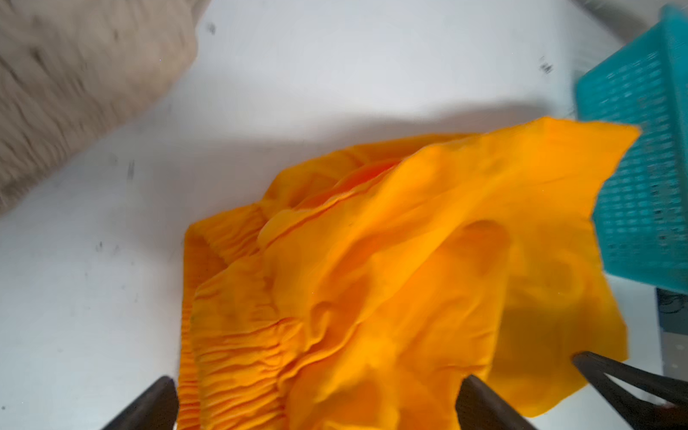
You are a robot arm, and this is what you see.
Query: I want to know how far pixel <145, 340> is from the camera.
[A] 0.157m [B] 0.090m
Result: A
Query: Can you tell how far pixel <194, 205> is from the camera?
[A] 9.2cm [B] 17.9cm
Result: B
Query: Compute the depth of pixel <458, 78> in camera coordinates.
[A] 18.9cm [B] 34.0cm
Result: B
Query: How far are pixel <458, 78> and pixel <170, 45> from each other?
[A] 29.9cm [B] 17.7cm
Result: A
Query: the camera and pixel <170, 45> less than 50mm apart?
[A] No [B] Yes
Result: A
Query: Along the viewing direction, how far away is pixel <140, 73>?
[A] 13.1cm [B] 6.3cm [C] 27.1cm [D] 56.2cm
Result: A
